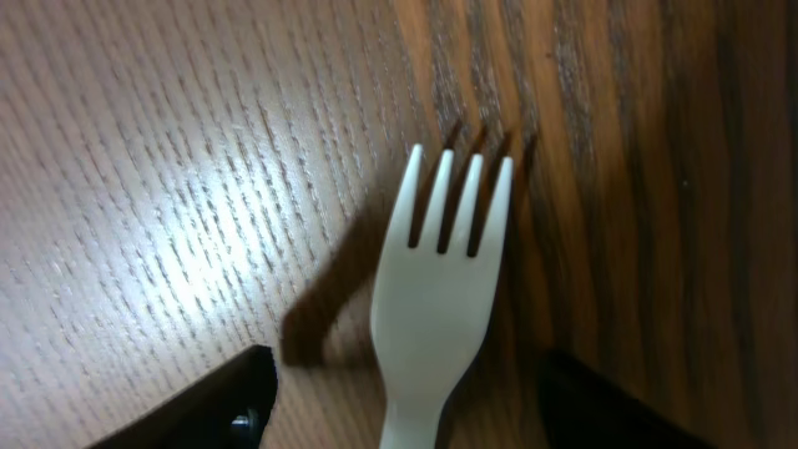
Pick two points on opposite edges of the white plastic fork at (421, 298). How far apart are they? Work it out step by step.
Actual span ≈ 2.6 cm
Edges: (375, 290), (490, 311)
Span in the image = √((490 − 375)² + (311 − 290)²) = 117 px
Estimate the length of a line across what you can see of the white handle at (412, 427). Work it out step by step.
Actual span ≈ 1.3 cm
Edges: (385, 425), (437, 429)
Span in the image = √((437 − 385)² + (429 − 425)²) = 52 px
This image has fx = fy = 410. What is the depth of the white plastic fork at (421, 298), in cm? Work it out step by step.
Depth = focal length × actual span / span in the image = 410 × 2.6 / 117 = 9.1 cm
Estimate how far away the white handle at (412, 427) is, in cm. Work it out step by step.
Depth = focal length × actual span / span in the image = 410 × 1.3 / 52 = 10.2 cm
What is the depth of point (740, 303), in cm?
8.8
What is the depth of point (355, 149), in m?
0.086
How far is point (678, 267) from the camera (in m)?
0.087
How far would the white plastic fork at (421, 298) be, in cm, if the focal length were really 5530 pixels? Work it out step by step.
Depth = focal length × actual span / span in the image = 5530 × 2.6 / 117 = 122.9 cm
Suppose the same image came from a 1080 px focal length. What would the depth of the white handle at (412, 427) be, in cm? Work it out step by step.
Depth = focal length × actual span / span in the image = 1080 × 1.3 / 52 = 27.0 cm
